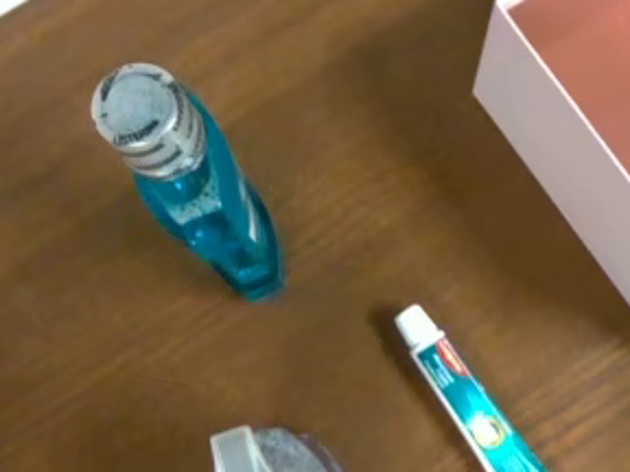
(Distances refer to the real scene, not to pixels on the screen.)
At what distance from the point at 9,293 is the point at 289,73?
211mm

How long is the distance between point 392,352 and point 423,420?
4.1 centimetres

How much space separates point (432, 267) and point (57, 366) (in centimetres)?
21.9

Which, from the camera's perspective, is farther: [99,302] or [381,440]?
[99,302]

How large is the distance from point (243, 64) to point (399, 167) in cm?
11.8

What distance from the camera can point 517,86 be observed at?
365 mm

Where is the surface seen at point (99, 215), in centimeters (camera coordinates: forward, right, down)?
(44.0, -12.6, -1.2)

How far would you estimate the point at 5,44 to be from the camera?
1.580ft

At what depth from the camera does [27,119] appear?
1.524 ft

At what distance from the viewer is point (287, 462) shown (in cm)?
24.9

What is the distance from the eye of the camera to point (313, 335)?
1.323ft

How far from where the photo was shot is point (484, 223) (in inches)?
16.10

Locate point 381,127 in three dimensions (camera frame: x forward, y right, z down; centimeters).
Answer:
(43.3, 4.1, -6.5)

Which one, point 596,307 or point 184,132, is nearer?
point 184,132

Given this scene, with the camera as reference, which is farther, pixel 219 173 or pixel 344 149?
pixel 344 149

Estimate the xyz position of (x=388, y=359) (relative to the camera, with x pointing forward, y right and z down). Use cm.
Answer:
(39.4, 4.2, 6.9)

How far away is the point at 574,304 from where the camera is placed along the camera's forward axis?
0.389 meters

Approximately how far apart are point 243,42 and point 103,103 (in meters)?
0.222

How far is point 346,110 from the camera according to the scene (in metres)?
0.439

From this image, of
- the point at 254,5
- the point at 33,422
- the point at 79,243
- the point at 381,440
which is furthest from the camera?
the point at 254,5

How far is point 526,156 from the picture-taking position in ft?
1.336

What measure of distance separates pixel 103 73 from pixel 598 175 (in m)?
0.307

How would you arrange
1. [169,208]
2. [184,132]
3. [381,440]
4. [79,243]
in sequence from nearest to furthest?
1. [184,132]
2. [169,208]
3. [381,440]
4. [79,243]
